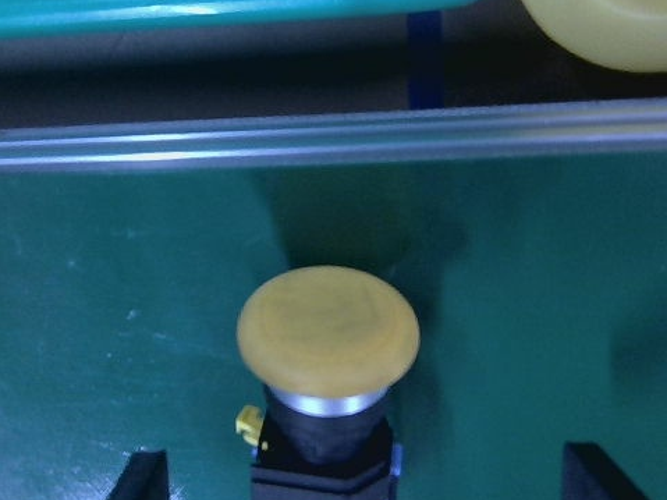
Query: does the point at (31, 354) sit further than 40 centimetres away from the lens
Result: no
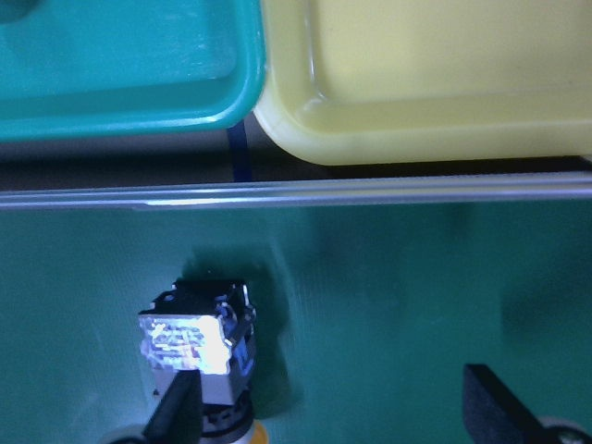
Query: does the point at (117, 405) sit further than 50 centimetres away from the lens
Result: no
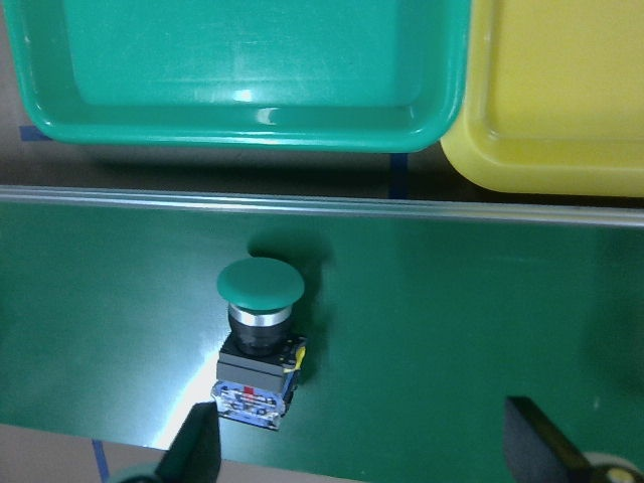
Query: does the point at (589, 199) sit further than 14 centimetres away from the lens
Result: yes
